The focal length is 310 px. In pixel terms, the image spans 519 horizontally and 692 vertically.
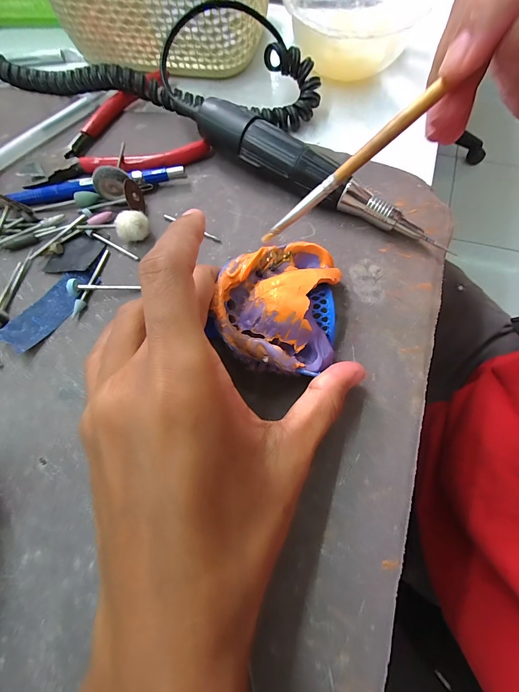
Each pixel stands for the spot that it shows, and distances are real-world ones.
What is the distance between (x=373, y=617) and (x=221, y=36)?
1.135ft

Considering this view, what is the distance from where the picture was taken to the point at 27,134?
0.732ft

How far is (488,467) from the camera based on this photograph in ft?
0.955

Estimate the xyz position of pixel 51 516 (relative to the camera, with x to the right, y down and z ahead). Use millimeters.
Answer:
(-96, 78, 144)

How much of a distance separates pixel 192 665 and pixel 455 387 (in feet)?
1.479

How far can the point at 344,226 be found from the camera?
0.651 ft

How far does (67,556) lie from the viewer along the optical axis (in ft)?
0.458

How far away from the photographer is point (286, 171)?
189 mm

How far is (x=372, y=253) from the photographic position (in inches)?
7.50

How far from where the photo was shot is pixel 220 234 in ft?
0.650

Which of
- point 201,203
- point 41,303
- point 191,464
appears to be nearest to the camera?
point 191,464

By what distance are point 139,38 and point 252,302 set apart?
0.747 ft

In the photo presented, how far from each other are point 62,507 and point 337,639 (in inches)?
5.18

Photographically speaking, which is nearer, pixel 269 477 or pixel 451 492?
pixel 269 477

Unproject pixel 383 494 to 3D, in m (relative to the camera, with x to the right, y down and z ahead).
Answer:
(0.057, 0.068, 0.144)

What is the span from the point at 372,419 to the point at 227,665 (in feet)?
0.353

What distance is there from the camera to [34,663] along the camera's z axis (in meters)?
0.125

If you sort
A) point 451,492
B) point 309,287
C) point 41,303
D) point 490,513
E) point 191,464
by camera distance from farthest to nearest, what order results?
point 451,492 → point 490,513 → point 41,303 → point 309,287 → point 191,464

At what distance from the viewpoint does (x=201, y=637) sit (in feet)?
0.298

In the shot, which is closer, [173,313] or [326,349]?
[173,313]

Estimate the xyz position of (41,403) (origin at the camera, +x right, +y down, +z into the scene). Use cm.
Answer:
(-11.3, 3.0, 16.3)

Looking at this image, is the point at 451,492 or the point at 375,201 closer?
the point at 375,201

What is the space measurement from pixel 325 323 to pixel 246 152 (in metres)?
0.122
